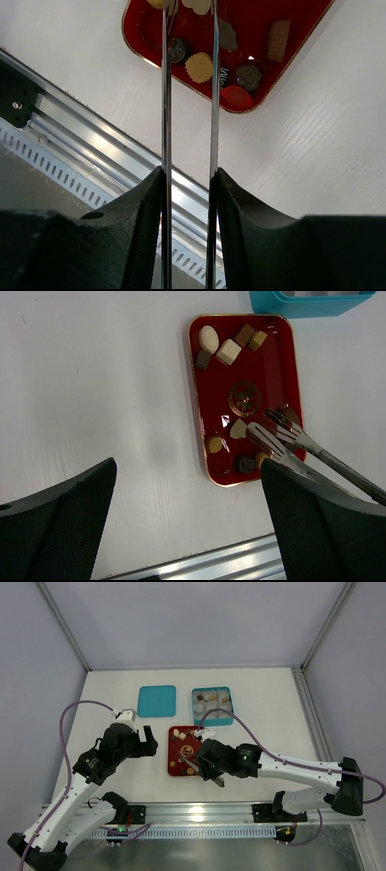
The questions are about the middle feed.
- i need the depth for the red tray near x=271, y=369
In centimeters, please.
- around 36.9 centimeters
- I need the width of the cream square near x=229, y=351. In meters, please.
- around 0.027 meters
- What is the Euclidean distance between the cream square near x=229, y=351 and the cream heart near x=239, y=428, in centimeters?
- around 11.0 centimeters
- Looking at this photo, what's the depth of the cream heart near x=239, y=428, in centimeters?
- around 34.2 centimeters
